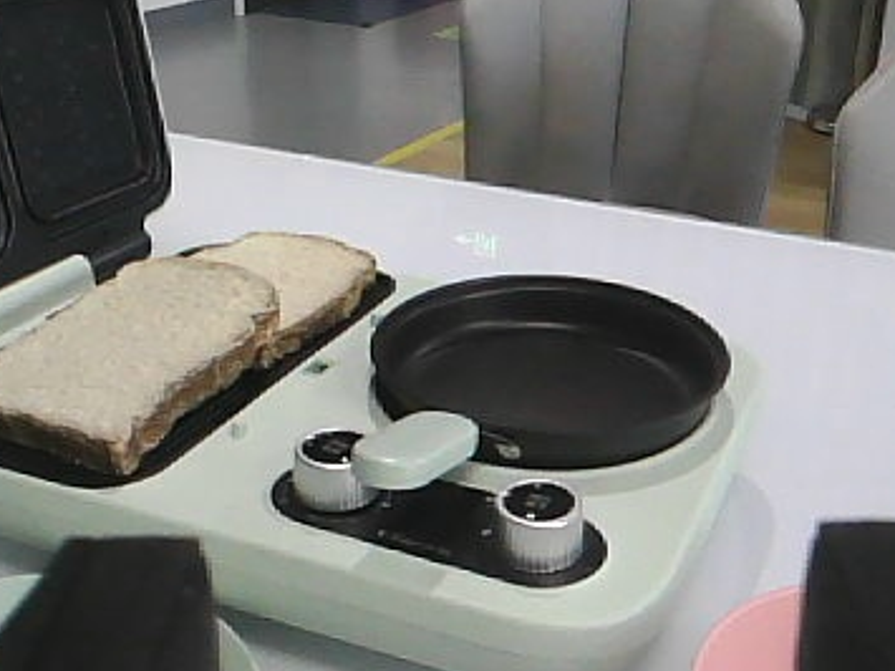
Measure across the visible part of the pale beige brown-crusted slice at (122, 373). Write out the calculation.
True size: about 13.2 cm
Edge pixels: (15, 440), (268, 282)
Apparent size = sqrt((268 - 15)^2 + (440 - 282)^2) = 298 px
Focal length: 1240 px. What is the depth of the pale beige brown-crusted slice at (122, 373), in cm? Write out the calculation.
Depth = focal length * true size / apparent size = 1240 * 13.2 / 298 = 54.9 cm
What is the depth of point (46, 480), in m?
0.49
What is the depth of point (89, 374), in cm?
52.7
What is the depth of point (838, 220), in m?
1.26
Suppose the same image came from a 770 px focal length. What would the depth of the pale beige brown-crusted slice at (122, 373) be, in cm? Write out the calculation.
Depth = focal length * true size / apparent size = 770 * 13.2 / 298 = 34.1 cm
